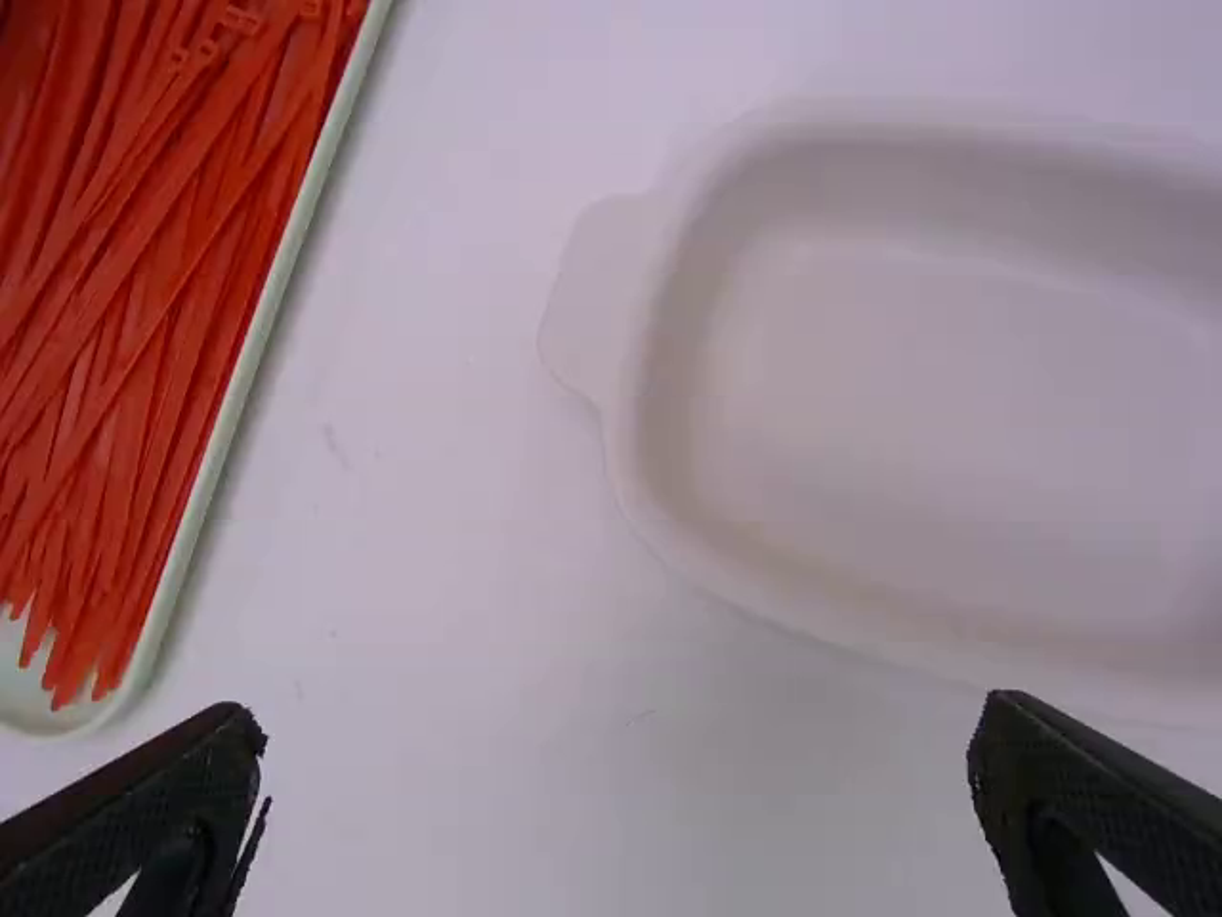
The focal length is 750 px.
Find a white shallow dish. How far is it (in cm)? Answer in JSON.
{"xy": [898, 362], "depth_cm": 23.3}
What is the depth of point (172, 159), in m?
0.27
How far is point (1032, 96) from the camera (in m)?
0.24
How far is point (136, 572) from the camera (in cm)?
25.3
